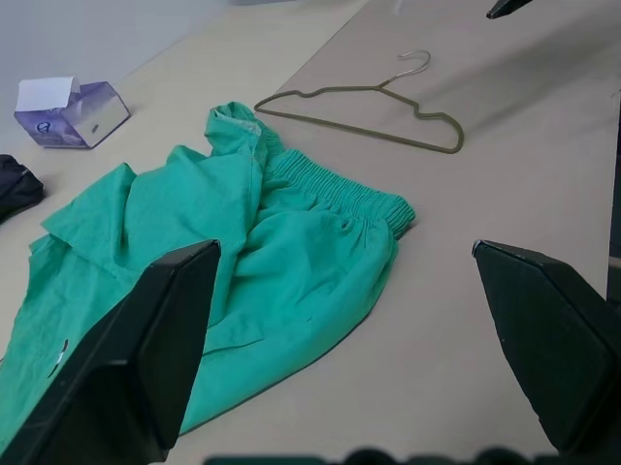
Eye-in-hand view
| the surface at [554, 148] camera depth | 12 in. |
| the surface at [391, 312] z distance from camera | 9 in. |
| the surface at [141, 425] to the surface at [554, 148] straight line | 13 in. |
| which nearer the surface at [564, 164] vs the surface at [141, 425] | The surface at [141, 425]. |
